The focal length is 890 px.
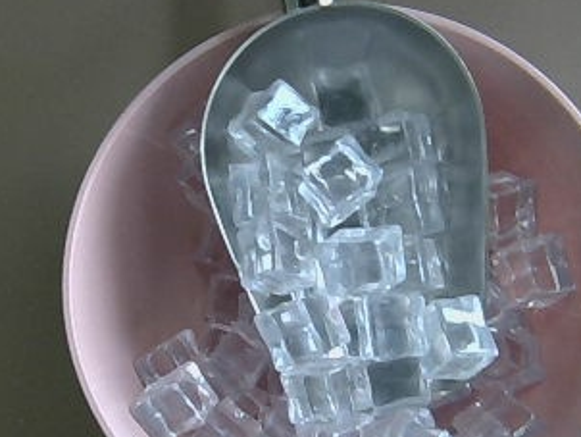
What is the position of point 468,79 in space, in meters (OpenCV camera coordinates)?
(0.058, -0.045, 0.308)

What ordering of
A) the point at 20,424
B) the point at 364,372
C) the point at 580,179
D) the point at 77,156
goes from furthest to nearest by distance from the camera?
1. the point at 77,156
2. the point at 20,424
3. the point at 580,179
4. the point at 364,372

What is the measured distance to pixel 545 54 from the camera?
16.90 inches

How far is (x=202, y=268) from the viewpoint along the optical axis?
38.8 centimetres

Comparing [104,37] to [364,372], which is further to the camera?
[104,37]

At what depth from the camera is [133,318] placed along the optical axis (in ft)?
1.16

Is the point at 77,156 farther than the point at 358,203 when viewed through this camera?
Yes

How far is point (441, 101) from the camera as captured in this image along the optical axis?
31.9 centimetres

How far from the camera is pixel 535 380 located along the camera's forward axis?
34.6 centimetres

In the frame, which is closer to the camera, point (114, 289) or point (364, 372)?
point (364, 372)

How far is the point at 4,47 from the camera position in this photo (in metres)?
0.44

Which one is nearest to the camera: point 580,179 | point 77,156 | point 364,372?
point 364,372

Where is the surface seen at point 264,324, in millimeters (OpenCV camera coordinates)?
(-9, 38, 316)

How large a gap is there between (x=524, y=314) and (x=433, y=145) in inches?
3.16

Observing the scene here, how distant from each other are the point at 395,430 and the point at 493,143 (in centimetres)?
12.2

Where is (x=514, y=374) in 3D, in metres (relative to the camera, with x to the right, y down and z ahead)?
(0.086, 0.060, 0.347)

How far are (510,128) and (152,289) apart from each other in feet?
0.51

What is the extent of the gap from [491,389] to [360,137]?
10.7 centimetres

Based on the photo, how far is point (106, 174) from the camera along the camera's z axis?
0.33m

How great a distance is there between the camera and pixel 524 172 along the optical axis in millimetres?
359

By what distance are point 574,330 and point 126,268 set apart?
0.565 ft

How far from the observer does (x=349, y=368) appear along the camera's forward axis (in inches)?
12.23

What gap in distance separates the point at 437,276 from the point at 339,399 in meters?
0.06
